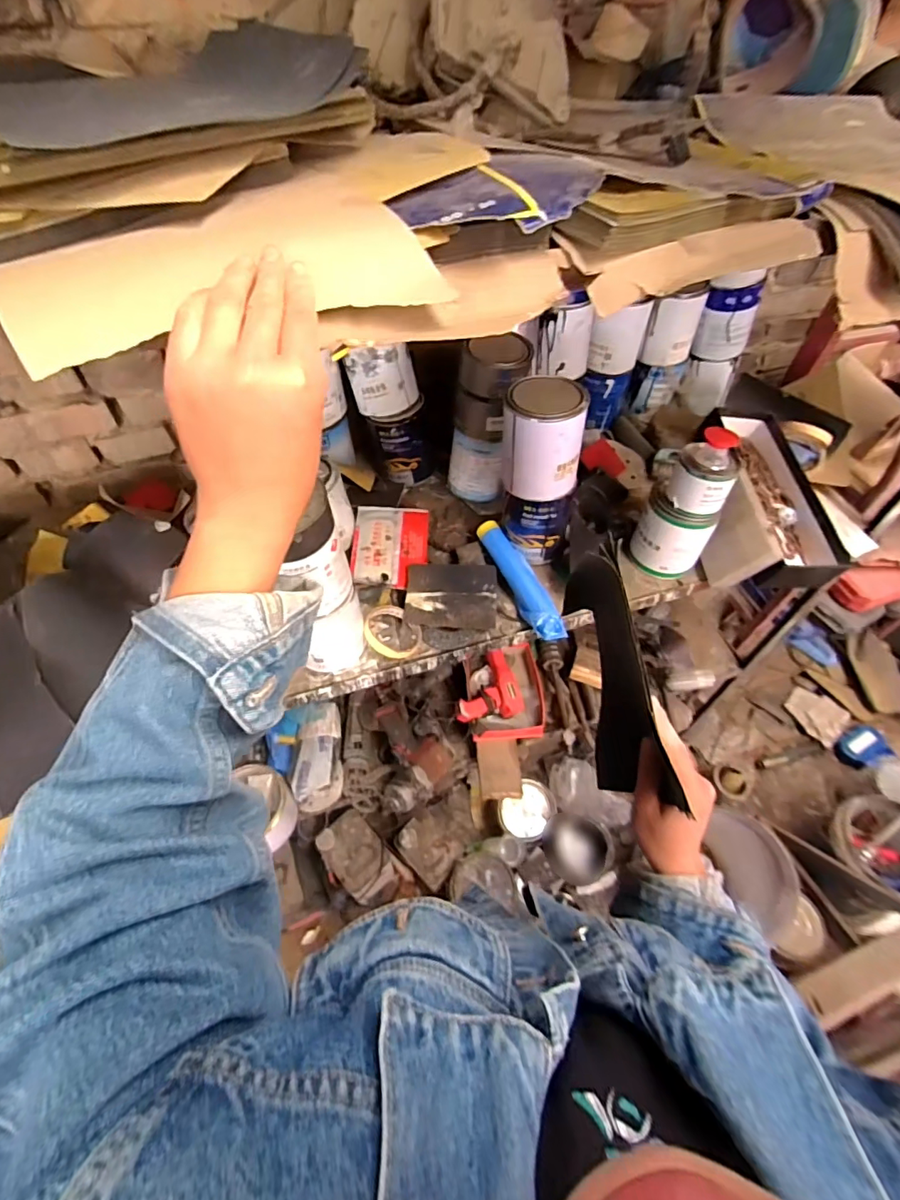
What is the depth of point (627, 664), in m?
0.45
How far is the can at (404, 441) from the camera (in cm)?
91.2
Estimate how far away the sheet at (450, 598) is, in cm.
77.6
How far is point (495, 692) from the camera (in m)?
1.06
